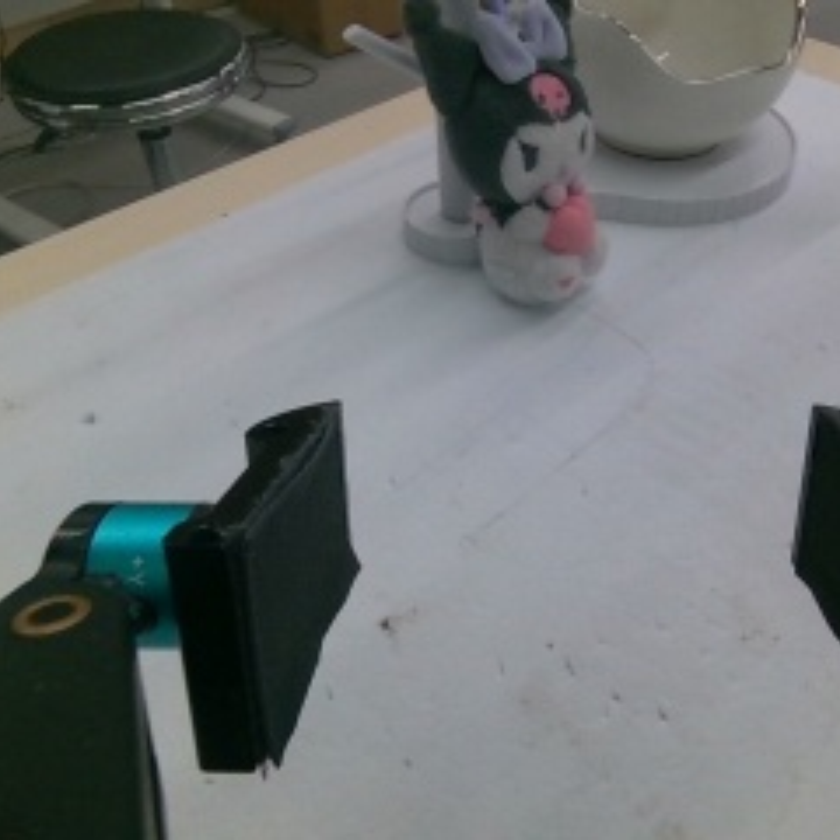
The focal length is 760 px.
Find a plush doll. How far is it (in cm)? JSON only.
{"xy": [502, 85], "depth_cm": 29.6}
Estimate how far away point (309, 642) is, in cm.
8.7
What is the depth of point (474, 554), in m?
0.260
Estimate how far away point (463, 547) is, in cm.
26.3
